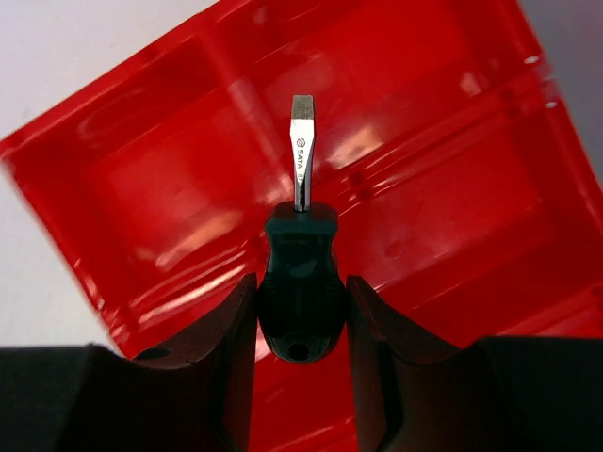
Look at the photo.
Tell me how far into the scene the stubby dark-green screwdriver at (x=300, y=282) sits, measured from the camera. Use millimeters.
The stubby dark-green screwdriver at (x=300, y=282) appears at a camera distance of 126 millimetres.

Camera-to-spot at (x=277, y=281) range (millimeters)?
The estimated depth of the spot at (x=277, y=281) from the camera is 128 millimetres.

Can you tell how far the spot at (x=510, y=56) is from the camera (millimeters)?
As far as I can tell, the spot at (x=510, y=56) is 237 millimetres from the camera.

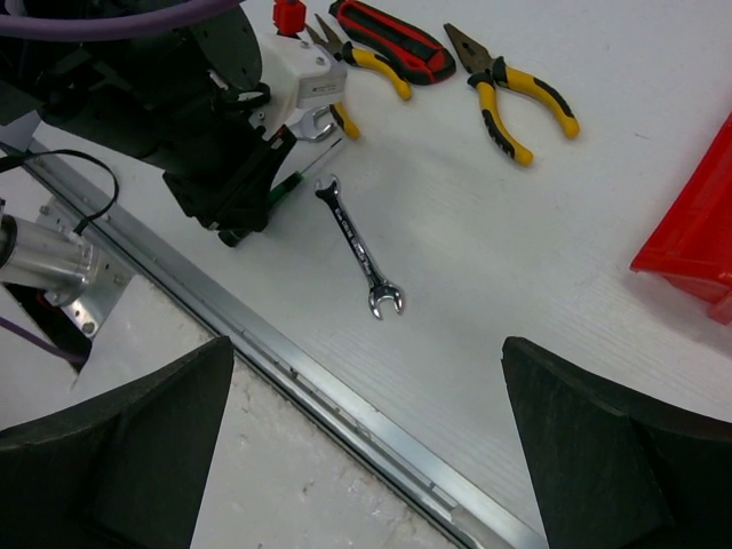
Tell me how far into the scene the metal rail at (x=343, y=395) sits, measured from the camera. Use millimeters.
The metal rail at (x=343, y=395) appears at a camera distance of 355 millimetres.

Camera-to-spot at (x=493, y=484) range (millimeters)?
The estimated depth of the spot at (x=493, y=484) from the camera is 299 millimetres.

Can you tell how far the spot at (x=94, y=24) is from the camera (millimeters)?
As far as I can tell, the spot at (x=94, y=24) is 191 millimetres from the camera.

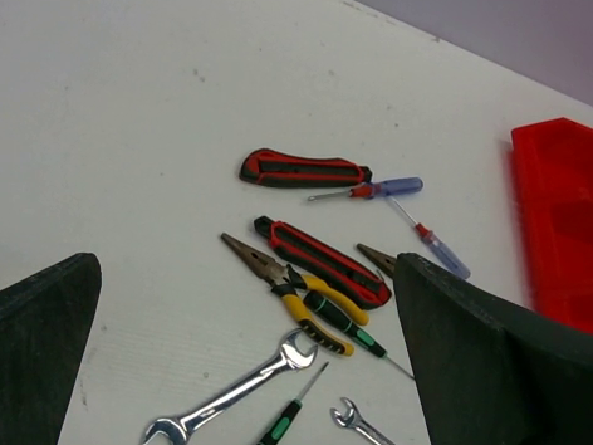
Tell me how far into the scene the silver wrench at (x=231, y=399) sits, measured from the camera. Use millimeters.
The silver wrench at (x=231, y=399) appears at a camera distance of 406 millimetres.

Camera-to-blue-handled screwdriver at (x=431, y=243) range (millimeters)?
The estimated depth of the blue-handled screwdriver at (x=431, y=243) from the camera is 574 millimetres.

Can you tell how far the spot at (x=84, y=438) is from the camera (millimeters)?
As far as I can tell, the spot at (x=84, y=438) is 349 millimetres from the camera.

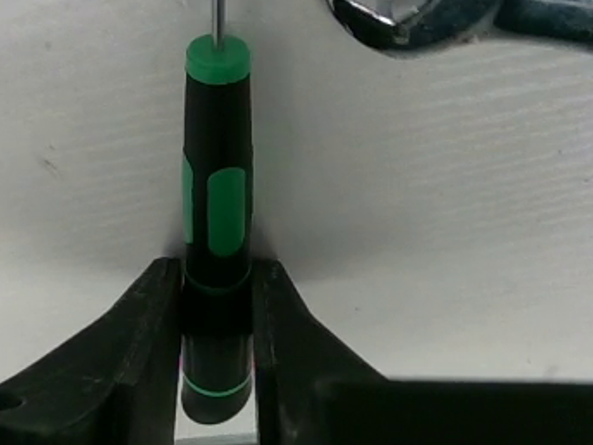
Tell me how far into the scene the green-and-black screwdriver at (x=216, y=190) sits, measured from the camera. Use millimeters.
The green-and-black screwdriver at (x=216, y=190) appears at a camera distance of 118 millimetres.

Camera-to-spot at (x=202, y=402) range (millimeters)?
The estimated depth of the spot at (x=202, y=402) from the camera is 154 millimetres.

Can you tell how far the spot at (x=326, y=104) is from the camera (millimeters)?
As far as I can tell, the spot at (x=326, y=104) is 118 millimetres from the camera.

